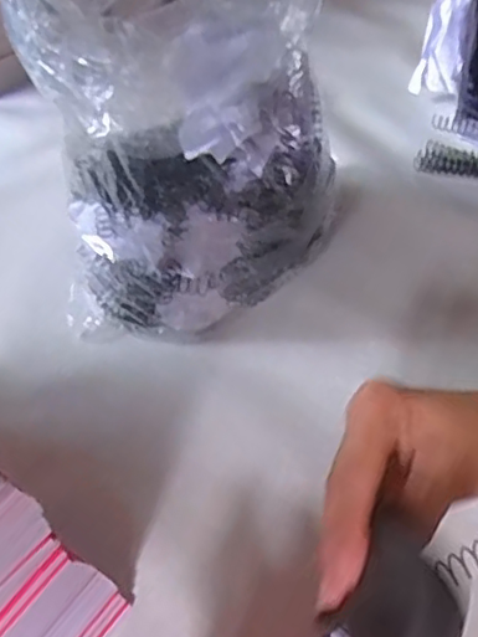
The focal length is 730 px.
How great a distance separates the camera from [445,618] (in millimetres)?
227

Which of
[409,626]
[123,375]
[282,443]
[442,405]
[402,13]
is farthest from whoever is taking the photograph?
[402,13]

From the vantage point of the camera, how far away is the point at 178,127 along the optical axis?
17.27 inches

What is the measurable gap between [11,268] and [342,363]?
11.48 inches

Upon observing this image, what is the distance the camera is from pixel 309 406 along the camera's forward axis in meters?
0.479

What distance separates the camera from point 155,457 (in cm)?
47.9

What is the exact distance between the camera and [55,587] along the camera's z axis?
0.354 meters

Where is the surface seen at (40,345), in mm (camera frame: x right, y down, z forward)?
(-145, 19, 547)

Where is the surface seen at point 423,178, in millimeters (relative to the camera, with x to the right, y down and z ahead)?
(158, -120, 605)

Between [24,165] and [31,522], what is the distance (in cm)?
45.6

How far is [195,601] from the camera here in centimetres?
40.8

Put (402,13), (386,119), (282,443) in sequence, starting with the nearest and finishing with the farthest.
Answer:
(282,443) < (386,119) < (402,13)

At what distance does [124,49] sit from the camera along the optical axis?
1.434ft

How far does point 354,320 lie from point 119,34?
0.245 metres

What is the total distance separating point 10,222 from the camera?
649mm

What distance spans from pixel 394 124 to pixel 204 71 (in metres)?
0.287

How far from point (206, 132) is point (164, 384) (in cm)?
17.8

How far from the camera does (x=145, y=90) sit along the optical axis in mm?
444

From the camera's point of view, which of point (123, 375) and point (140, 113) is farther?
point (123, 375)

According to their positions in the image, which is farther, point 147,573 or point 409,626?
point 147,573

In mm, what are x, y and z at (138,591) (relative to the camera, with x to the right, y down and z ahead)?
(-54, 149, 412)

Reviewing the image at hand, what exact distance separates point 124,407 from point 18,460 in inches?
2.90
